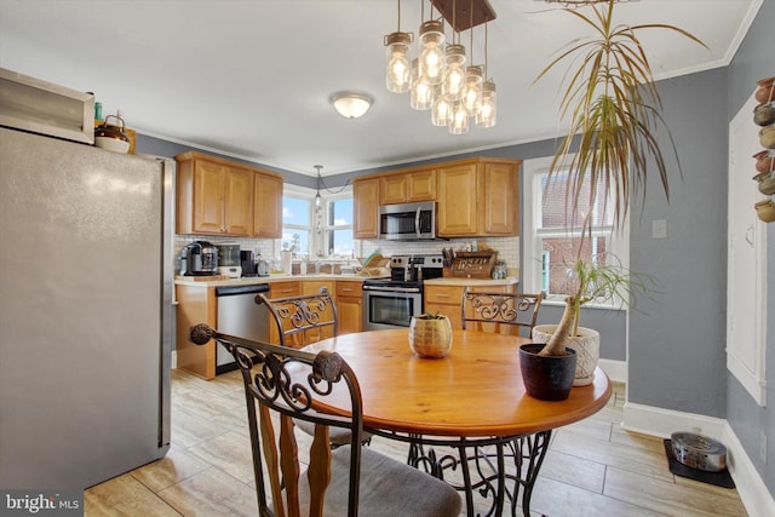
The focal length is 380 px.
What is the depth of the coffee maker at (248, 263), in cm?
443.8
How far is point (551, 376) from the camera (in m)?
0.982
